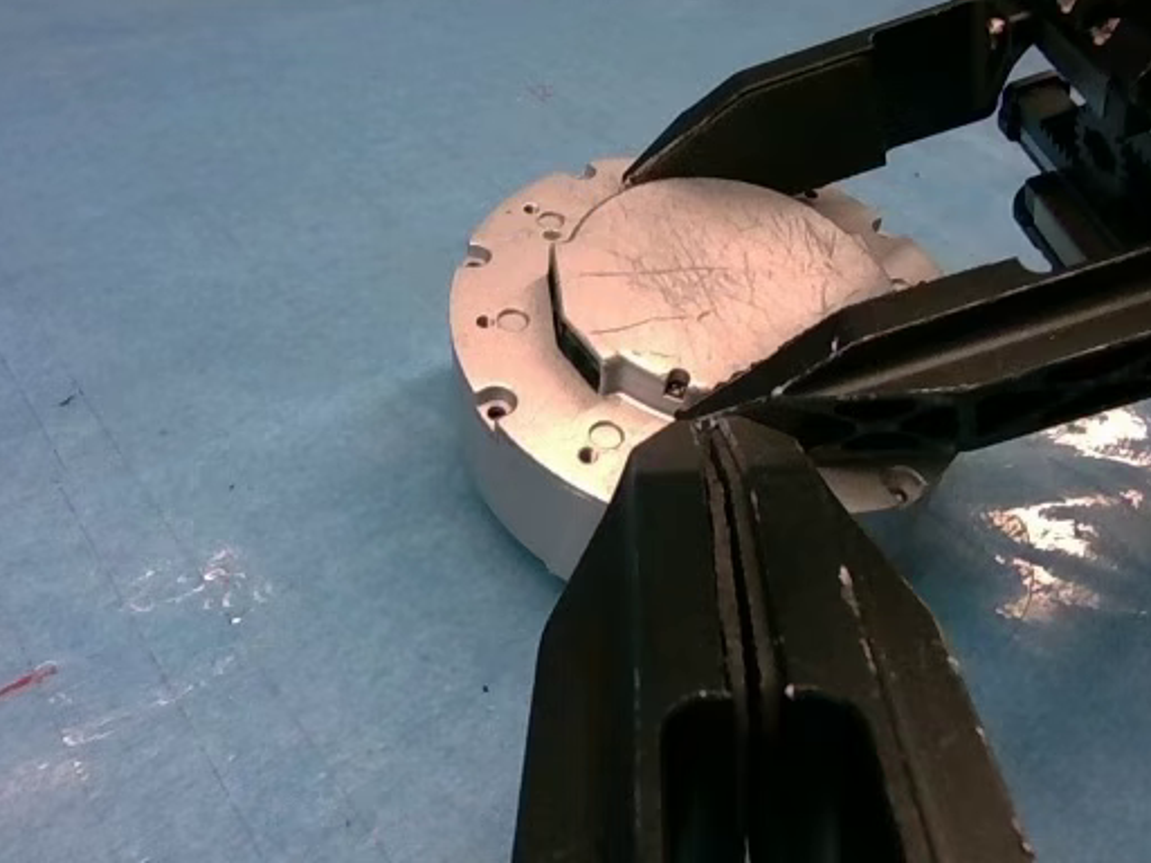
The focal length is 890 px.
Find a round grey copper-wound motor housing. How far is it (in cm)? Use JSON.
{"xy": [608, 302], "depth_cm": 14.2}
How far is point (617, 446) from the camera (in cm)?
13.0
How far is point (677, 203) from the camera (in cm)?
16.0
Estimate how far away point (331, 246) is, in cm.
22.0
